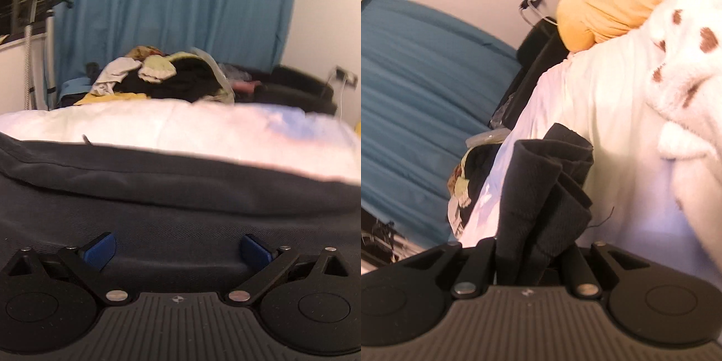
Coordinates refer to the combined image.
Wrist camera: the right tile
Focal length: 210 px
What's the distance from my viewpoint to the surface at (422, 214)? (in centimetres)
~142.0 cm
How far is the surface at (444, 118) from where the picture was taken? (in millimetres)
~1390 mm
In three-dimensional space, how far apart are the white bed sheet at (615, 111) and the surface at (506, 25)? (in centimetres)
~144.1 cm
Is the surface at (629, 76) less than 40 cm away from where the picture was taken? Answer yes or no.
yes
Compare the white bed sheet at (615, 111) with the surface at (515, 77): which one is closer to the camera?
the white bed sheet at (615, 111)
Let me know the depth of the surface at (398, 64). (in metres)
~1.138 m
